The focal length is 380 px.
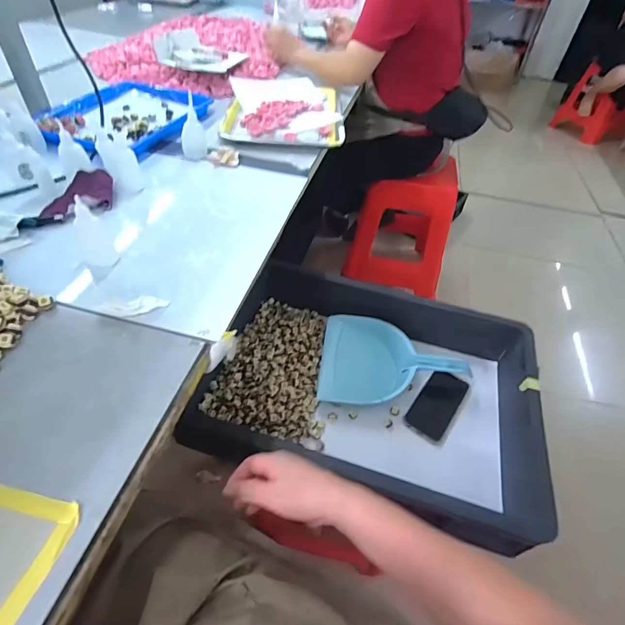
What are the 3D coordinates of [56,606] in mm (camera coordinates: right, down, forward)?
(-182, 209, 273)

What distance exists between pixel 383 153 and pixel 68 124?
2.917 ft

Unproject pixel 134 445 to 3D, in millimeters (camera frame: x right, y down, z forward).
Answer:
(-161, 120, 346)

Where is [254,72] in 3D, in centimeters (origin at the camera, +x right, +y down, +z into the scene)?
(-15.2, -63.1, 100.7)

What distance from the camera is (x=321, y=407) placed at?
729 mm

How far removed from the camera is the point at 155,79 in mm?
972

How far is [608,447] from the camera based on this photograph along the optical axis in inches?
49.34

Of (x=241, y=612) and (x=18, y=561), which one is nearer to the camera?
(x=18, y=561)

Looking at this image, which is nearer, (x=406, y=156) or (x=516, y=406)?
(x=516, y=406)

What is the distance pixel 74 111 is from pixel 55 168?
0.268 m

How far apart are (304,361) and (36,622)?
56.0 cm

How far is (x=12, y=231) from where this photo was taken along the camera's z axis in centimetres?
52.2

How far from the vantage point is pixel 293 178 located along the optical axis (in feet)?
2.275

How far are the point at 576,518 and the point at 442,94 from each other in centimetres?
131.1

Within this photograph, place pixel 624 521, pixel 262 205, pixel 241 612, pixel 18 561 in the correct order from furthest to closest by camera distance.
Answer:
pixel 624 521 > pixel 262 205 > pixel 241 612 > pixel 18 561

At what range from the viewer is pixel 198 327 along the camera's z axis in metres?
0.449

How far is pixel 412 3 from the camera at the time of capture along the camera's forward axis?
0.887 m

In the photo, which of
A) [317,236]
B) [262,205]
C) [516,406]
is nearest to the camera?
[262,205]

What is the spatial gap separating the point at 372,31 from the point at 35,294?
0.945 metres

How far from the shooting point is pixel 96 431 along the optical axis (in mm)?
354

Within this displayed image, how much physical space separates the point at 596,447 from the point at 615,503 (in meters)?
0.211

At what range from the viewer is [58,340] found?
421 mm

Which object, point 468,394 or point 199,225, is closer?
point 199,225
